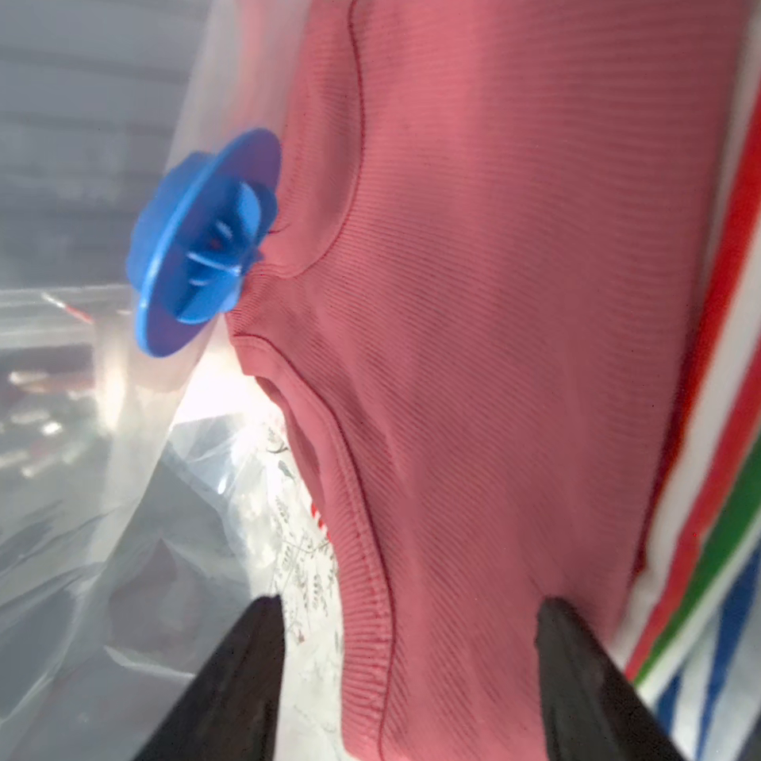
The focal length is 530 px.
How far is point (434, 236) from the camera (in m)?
0.13
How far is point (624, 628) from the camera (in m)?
0.10
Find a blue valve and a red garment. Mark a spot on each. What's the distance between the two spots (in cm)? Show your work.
Blue valve: pixel (207, 219), depth ≈ 10.3 cm
Red garment: pixel (461, 321), depth ≈ 12.3 cm
Offset in the image plane ≈ 5.4 cm
Depth offset = 12.3 − 10.3 = 2.0 cm
Distance = √(offset in the image plane² + depth offset²) = √(5.4² + 2.0²) = 5.8 cm
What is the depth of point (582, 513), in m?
0.10
